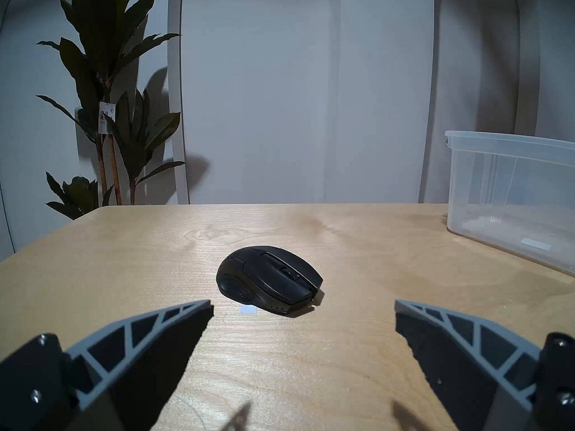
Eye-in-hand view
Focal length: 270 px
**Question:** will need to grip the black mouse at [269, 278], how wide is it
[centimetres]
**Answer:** Maybe 6.3 cm.

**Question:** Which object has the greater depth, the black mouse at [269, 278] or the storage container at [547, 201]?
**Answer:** Looks like the storage container.

